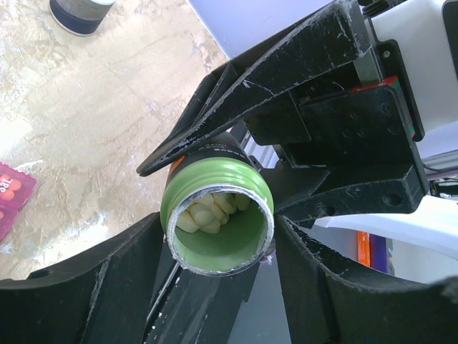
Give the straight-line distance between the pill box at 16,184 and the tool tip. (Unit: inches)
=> around 8 inches
